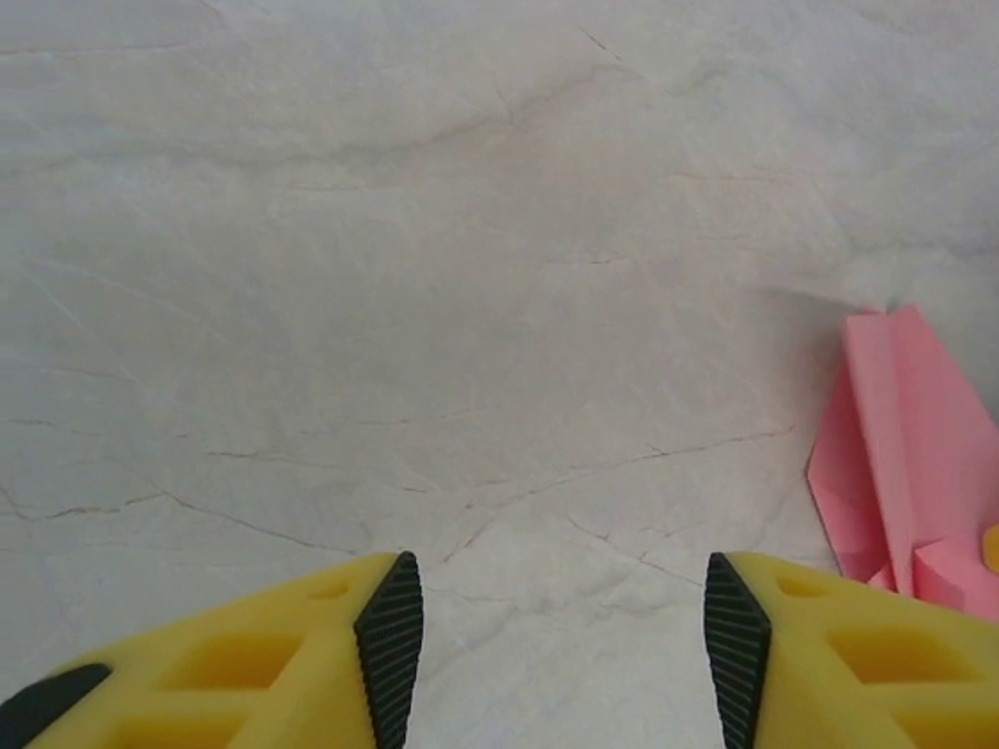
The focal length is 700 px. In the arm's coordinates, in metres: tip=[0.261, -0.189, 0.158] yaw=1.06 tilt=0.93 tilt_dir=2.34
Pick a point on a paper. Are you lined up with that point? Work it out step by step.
Paper: pixel (911, 473)
Where the gripper would land if lowered vertically: (399, 615)
Gap right in the picture ≈ 0.194 m
Gap up in the picture ≈ 0.051 m
Picture right, in the arm's axes = (cos(yaw), sin(yaw)) = (cos(1.06), sin(1.06)) = (0.489, 0.872)
Picture up, in the arm's axes = (-sin(yaw), cos(yaw)) = (-0.872, 0.489)
Move = gap right × picture right + gap up × picture up = 0.194 × (0.489, 0.872) + 0.051 × (-0.872, 0.489) = (0.050, 0.194) m
New position = tip + move = (0.261, -0.189) + (0.050, 0.194) = (0.311, 0.005) m
Length of the move = √(0.050² + 0.194²) = 0.200 m
Lined up (within 0.02 m)? 0.200 ≥ 0.02, so no
